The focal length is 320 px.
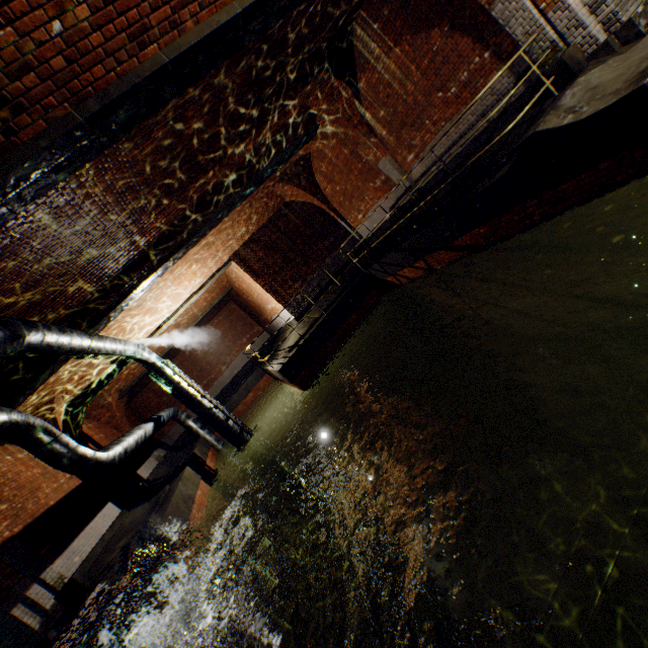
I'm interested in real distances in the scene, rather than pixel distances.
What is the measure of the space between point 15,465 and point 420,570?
11.5 m

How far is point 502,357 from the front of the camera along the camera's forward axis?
9.93 m

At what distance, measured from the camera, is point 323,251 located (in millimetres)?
14734

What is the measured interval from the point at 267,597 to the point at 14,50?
1124 cm

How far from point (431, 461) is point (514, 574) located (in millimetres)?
3786

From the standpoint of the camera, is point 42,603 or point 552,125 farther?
point 42,603

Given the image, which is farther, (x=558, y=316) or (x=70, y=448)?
(x=558, y=316)

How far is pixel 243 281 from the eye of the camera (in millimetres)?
15430

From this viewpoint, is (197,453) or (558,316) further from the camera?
(197,453)

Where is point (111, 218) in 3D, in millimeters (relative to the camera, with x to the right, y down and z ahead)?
(-3961, -1976, 6051)

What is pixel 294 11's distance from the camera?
5.42 meters

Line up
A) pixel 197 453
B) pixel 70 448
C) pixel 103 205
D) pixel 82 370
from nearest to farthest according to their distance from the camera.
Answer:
pixel 103 205 < pixel 70 448 < pixel 82 370 < pixel 197 453

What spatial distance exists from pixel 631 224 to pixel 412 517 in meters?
8.35

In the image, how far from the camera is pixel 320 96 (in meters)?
8.83

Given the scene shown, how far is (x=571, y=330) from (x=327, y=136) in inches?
354

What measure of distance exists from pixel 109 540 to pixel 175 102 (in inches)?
445

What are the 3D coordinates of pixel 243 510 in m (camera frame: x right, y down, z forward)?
(-3.10, 7.19, 12.48)

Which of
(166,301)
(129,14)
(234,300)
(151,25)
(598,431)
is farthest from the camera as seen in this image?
(234,300)

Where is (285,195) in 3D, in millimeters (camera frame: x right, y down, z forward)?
(-1675, -5503, 13922)

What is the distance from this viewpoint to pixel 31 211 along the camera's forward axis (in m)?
4.23

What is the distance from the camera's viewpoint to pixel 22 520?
8070 mm

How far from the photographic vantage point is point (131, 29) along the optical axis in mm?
3494

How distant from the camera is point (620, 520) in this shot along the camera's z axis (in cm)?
541
